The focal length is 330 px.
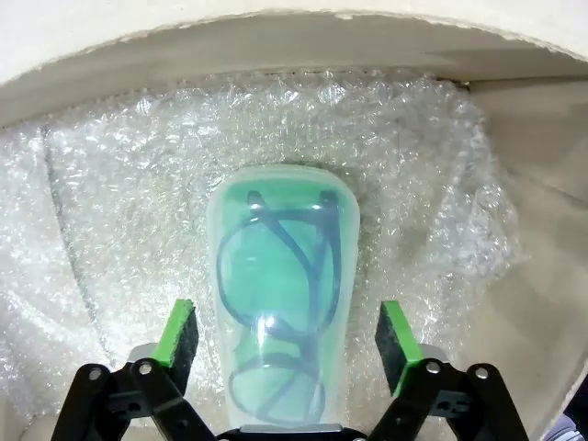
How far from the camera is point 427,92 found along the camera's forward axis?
126 millimetres

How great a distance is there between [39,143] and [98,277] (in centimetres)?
8.3

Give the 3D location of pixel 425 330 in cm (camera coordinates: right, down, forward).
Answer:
(7.3, 5.8, 16.9)

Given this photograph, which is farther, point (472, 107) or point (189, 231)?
point (189, 231)

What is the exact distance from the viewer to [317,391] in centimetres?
15.5

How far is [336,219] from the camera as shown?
125 millimetres

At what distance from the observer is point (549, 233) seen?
9.4 cm

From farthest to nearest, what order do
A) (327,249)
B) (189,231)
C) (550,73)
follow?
(189,231)
(327,249)
(550,73)

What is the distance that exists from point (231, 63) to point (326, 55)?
3.1 cm

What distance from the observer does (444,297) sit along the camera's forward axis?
15.8cm

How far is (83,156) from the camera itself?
0.14 meters

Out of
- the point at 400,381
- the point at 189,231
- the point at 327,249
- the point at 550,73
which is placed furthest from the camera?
the point at 189,231

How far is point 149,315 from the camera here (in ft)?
0.57

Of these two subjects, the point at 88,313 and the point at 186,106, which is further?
the point at 88,313

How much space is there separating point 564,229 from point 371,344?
121 millimetres

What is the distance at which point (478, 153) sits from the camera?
11.4 cm

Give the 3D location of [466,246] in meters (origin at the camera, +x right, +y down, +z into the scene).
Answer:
(0.077, 0.009, 0.135)

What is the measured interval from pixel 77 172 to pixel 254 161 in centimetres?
9.4

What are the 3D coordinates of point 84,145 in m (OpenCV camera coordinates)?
(-0.105, -0.040, 0.139)

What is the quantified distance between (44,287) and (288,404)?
0.17m

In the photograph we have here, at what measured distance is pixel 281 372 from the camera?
14.8 cm

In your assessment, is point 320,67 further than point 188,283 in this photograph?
No

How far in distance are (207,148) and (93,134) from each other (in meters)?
0.06
